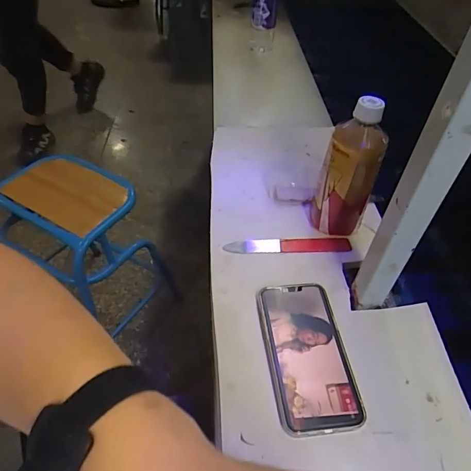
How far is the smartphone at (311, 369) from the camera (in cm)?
41.4
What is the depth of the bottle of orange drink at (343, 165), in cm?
49.0
